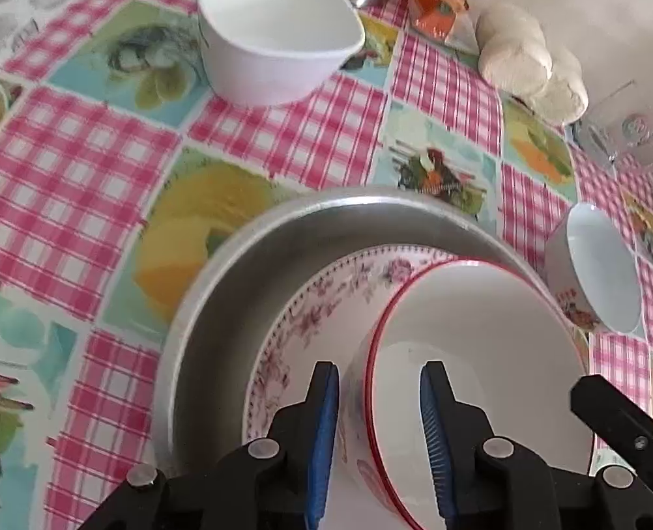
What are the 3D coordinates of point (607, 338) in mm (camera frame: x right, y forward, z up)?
(267, 312, -71)

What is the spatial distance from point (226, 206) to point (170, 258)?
45 mm

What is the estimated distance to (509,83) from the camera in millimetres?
380

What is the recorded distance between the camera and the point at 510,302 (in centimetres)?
15.7

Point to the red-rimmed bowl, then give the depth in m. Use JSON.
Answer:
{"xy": [475, 376], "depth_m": 0.172}

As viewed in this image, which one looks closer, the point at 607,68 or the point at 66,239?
the point at 66,239

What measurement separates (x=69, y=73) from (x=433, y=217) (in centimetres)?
26.3

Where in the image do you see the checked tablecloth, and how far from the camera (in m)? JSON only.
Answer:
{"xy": [70, 176], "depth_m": 0.193}

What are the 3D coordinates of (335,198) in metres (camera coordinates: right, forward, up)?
(0.004, 0.185, 0.031)

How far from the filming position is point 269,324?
151mm

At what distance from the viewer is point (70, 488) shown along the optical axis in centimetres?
13.6

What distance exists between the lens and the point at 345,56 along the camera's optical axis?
0.736ft

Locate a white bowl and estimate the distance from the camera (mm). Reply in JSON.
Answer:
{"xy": [279, 31], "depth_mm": 280}

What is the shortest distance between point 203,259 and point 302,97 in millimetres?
142

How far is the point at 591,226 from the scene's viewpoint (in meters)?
0.290

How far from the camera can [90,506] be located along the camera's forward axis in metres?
0.136

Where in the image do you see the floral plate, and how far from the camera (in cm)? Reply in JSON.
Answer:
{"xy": [311, 318], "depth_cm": 16.9}

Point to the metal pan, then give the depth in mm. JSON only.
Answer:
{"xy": [221, 305], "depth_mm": 147}

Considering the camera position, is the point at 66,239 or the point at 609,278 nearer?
the point at 66,239

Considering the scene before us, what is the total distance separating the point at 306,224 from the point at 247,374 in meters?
0.070

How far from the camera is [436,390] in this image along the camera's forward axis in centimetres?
10.0

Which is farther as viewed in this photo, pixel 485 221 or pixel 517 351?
pixel 485 221
